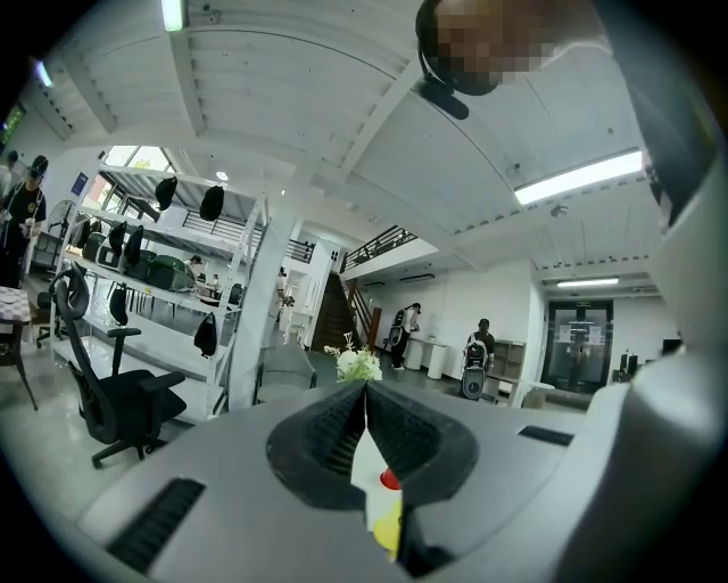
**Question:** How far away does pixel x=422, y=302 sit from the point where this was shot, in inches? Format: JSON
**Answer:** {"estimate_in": 165.6}

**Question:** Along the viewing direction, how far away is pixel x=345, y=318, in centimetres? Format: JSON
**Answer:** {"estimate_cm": 442.7}

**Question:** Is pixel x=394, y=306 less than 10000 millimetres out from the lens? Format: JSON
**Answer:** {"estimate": true}

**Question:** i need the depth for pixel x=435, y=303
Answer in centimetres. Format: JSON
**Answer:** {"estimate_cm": 389.6}

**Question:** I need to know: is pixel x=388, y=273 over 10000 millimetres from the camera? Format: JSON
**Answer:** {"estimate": false}

